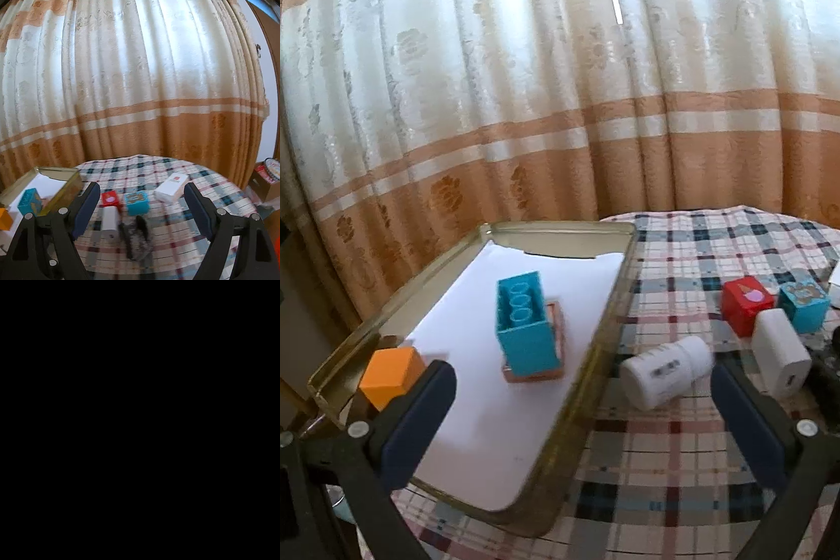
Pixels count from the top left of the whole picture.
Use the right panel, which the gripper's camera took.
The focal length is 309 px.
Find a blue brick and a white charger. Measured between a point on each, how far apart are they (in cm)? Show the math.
Blue brick: at (526, 330), depth ~ 17.2 cm
White charger: at (779, 359), depth ~ 15.5 cm
Offset across the image ~ 15.4 cm
Depth offset = 17.2 - 15.5 = 1.7 cm
Straight-line distance = sqrt(offset across the image**2 + depth offset**2) = sqrt(15.4**2 + 1.7**2) = 15.5 cm
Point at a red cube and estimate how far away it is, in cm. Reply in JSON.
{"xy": [747, 305], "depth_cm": 20.9}
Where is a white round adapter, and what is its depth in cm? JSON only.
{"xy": [667, 371], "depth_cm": 17.3}
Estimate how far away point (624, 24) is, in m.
0.353
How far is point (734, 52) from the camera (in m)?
0.328
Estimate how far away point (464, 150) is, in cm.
58.1
